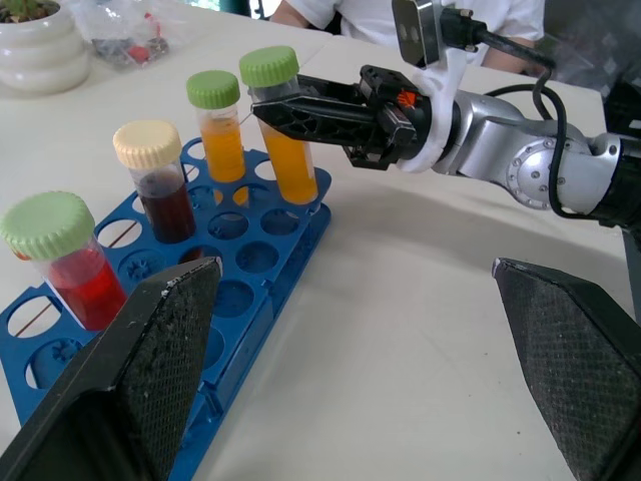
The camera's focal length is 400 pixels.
the red tube seen at 64,260 depth value: 19 cm
z offset the spot at pixel 392,193 from the spot at pixel 411,18: 14 cm
the dark tube seen at 161,181 range from camera: 23 cm
the spot at pixel 169,160 depth value: 23 cm
the spot at pixel 190,459 distance to camera: 21 cm
the spot at pixel 91,49 vs the spot at pixel 180,370 depth delta: 46 cm
spatial distance the dark tube seen at 161,181 to the spot at pixel 392,193: 22 cm
